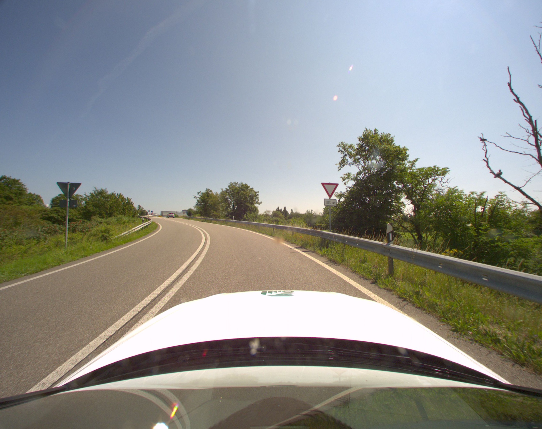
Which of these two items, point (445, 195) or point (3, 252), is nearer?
point (445, 195)

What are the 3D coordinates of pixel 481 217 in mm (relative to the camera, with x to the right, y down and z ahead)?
(6624, 130, 6484)

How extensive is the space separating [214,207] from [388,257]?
52.1 metres

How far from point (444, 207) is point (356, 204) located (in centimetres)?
530

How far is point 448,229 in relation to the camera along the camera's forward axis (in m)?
6.81

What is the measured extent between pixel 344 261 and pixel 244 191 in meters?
32.9

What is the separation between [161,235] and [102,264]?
9850mm

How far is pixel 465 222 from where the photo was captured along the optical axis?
687cm

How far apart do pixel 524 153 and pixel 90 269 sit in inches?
570

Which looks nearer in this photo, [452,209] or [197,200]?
[452,209]

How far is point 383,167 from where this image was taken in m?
9.72

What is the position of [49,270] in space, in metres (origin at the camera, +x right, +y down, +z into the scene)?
(-6.80, 1.71, 6.10)

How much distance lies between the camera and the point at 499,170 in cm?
641

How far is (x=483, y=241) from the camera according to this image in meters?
6.42

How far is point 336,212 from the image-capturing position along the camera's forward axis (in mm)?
12987

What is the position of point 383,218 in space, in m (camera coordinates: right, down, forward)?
(5.68, 0.26, 10.63)

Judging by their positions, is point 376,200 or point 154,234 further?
point 154,234

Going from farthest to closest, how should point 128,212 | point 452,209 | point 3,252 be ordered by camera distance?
1. point 128,212
2. point 3,252
3. point 452,209

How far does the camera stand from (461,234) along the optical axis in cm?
650

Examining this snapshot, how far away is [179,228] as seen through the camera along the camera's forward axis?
2240cm

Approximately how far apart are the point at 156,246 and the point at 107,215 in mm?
27857

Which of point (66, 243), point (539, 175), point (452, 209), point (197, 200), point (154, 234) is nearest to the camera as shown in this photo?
point (539, 175)

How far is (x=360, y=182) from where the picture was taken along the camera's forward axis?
11077 mm
